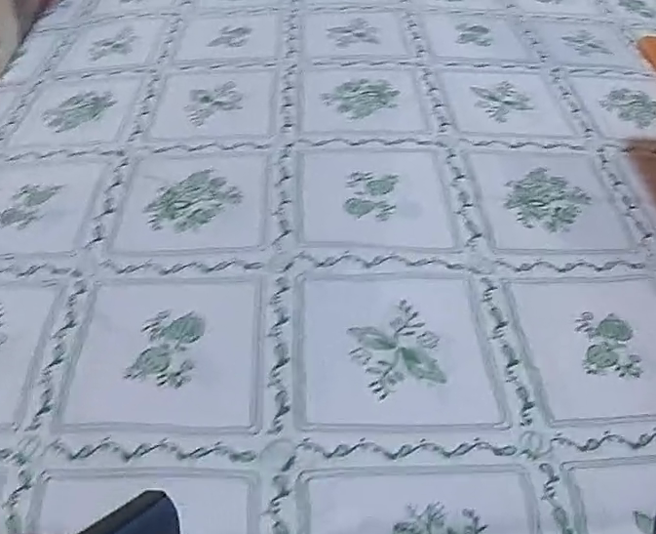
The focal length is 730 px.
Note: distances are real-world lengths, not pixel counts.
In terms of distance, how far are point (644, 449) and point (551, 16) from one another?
0.408 metres

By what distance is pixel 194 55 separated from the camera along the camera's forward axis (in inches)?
18.40

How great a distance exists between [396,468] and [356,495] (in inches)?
0.65

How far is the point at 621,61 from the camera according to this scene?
1.566 feet

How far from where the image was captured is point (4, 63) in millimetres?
469

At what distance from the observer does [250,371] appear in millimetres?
259

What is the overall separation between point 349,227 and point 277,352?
81 millimetres

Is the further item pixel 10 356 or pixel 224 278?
pixel 224 278

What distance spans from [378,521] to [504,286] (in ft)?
0.418

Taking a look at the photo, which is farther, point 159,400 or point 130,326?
point 130,326

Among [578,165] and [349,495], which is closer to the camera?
[349,495]

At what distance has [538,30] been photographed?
50.9cm

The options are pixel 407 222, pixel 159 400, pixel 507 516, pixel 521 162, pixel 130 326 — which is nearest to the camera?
pixel 507 516

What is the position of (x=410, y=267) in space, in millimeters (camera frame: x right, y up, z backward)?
(35, 0, -305)

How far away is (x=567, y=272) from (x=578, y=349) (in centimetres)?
4.6

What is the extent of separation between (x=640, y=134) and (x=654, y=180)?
0.050 meters

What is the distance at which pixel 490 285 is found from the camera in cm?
30.0

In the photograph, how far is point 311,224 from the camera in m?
0.327

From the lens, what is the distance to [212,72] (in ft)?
1.468

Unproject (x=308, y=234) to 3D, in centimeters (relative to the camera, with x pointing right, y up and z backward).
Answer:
(-0.9, 1.4, -32.1)

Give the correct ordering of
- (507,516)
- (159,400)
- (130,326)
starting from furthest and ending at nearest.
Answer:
(130,326)
(159,400)
(507,516)

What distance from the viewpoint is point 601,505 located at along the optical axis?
21.2 centimetres

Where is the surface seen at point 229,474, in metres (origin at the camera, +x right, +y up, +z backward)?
(-0.032, -0.065, -0.223)
